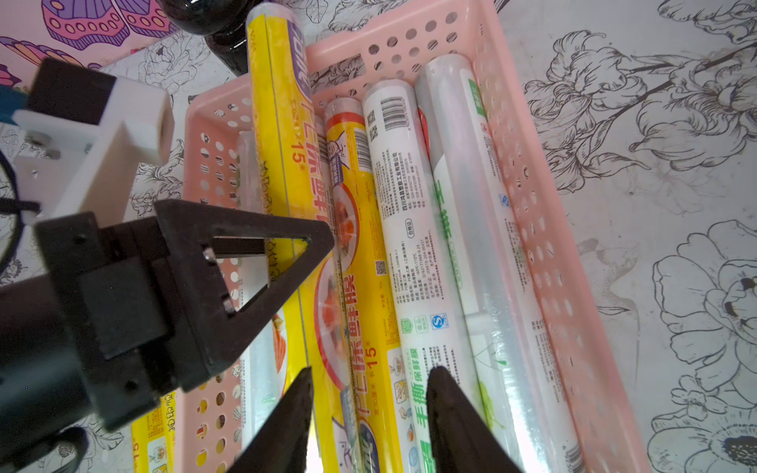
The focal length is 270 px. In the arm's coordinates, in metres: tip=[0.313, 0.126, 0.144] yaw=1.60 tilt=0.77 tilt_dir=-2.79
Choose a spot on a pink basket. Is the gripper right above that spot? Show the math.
Pink basket: at (424, 30)
Spot straight below the gripper: (412, 348)
Gap right in the image ≈ 0.021 m
Gap up in the image ≈ 0.213 m
Image right, in the arm's axes = (cos(yaw), sin(yaw)) = (cos(1.60), sin(1.60)) = (-0.029, 1.000)
Image up, in the arm's axes = (-sin(yaw), cos(yaw)) = (-1.000, -0.029)
Move = gap right × image right + gap up × image up = 0.021 × (-0.029, 1.000) + 0.213 × (-1.000, -0.029) = (-0.214, 0.015) m
Target = tip + move = (0.313, 0.126) + (-0.214, 0.015) = (0.099, 0.141) m
Length of the move = √((-0.214)² + 0.015²) = 0.215 m
Lined up (within 0.02 m)? 0.215 ≥ 0.02, so no
